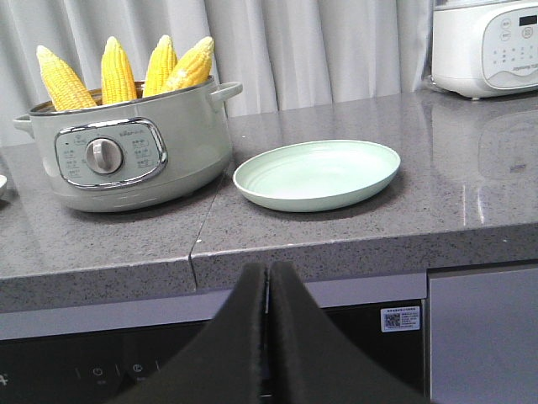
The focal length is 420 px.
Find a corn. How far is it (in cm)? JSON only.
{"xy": [118, 70], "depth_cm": 62.1}
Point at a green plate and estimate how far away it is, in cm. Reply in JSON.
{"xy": [319, 173], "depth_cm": 53.5}
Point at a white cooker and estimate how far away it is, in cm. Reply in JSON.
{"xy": [487, 47], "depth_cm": 71.9}
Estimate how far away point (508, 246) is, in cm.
38.3
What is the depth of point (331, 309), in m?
0.437
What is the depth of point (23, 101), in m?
1.025
